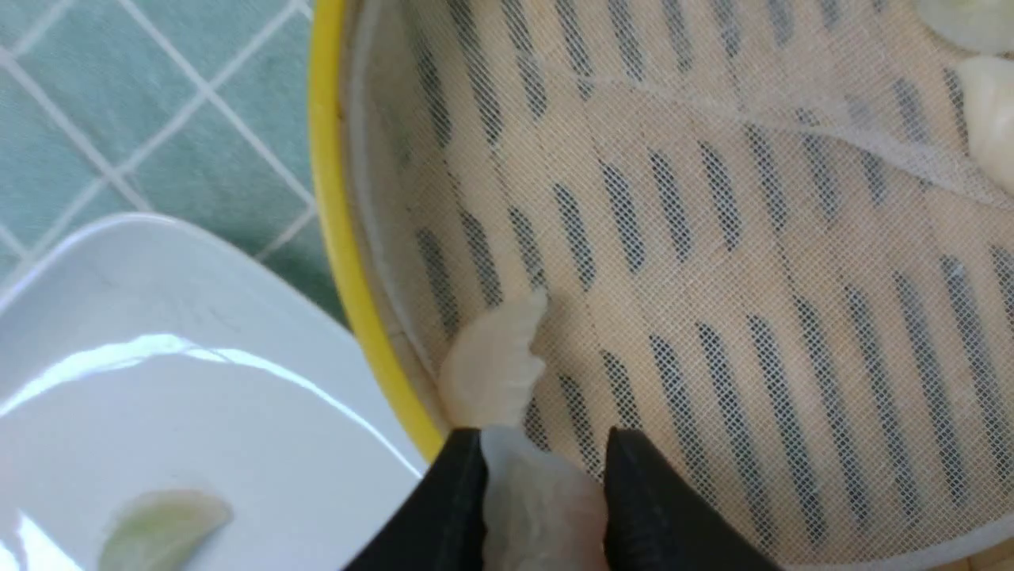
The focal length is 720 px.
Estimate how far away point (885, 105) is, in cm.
19.4
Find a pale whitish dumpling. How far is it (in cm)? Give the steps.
Pixel: (491, 369)
Endpoints: (446, 355), (541, 360)
Span in pixels = √((541 − 446)² + (360 − 355)²) = 95 px
Physical span ≈ 2.5 cm
Distance from the camera = focal length × physical span / span in pixels = 720 × 2.5 / 95 = 18.9 cm
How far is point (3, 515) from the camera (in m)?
0.203
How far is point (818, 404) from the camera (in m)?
0.198
